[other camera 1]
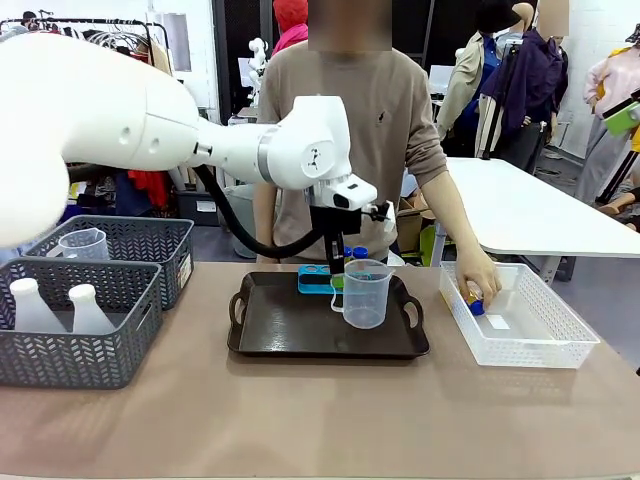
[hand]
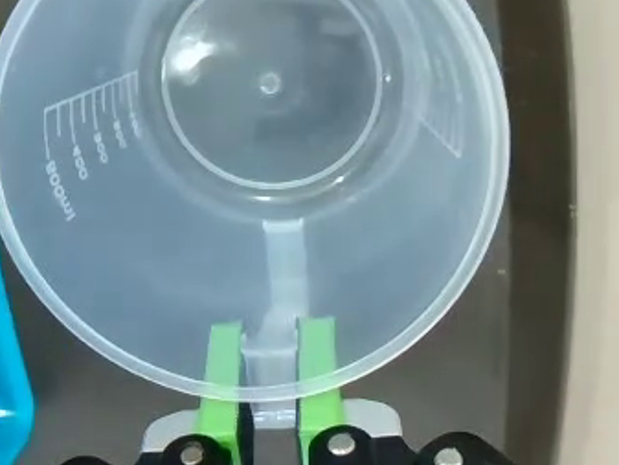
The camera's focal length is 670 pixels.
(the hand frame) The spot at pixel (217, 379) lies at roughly 13 cm from the camera.
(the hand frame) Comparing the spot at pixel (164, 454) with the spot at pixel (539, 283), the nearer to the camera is the spot at pixel (164, 454).
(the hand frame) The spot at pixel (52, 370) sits 28 cm from the camera.
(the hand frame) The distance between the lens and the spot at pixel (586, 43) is 25 cm.
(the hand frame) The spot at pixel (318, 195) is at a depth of 23 cm.
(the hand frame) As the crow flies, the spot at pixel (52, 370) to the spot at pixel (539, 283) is 21 cm.
